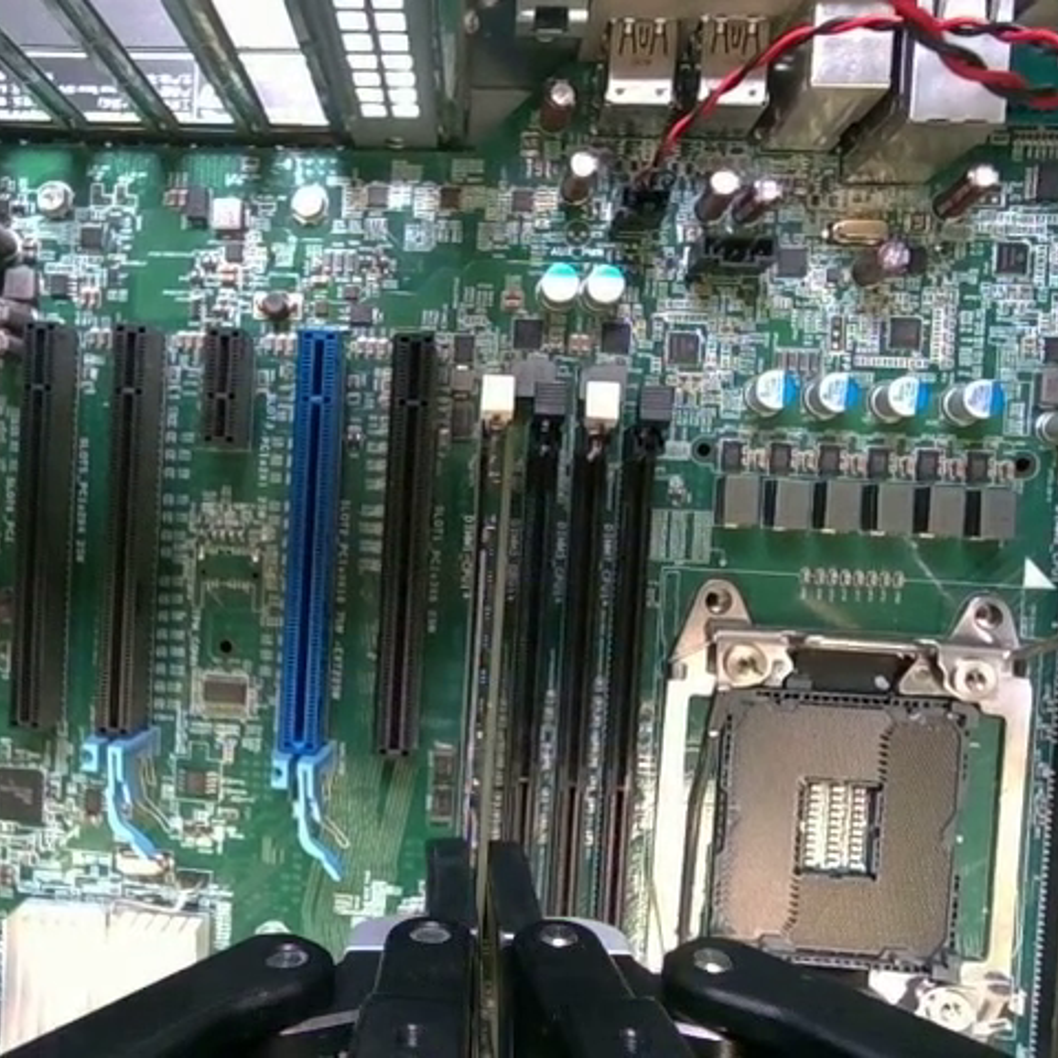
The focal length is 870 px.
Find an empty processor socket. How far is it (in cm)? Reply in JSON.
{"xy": [851, 796], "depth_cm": 18.5}
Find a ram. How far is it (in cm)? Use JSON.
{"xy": [486, 640], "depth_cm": 19.0}
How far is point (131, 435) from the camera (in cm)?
18.9
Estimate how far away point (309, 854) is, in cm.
19.5
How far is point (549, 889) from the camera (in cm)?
18.9
